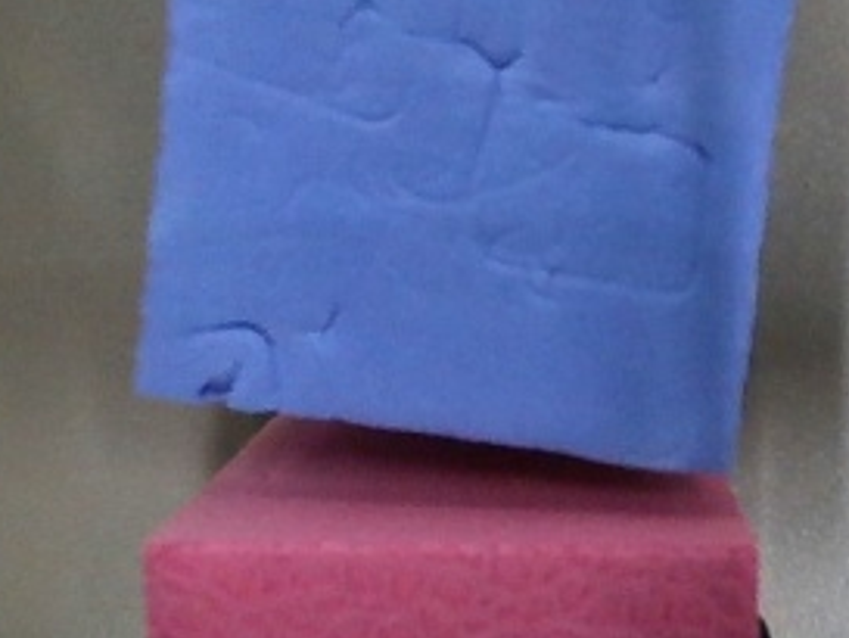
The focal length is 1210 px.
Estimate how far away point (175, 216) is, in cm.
12.0
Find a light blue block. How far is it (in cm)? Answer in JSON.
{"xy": [471, 82], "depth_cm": 11.7}
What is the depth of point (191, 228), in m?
0.120
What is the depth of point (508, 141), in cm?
11.7
